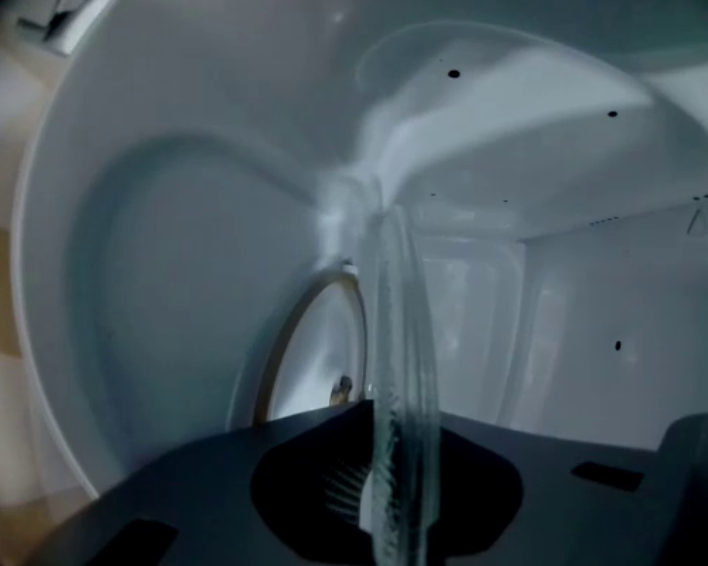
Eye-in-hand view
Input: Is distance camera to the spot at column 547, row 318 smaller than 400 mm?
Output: Yes.
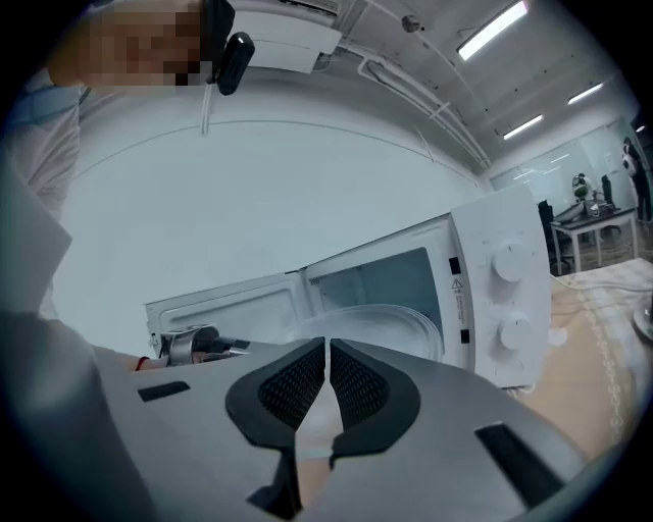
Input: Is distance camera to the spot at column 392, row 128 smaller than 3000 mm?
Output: Yes.
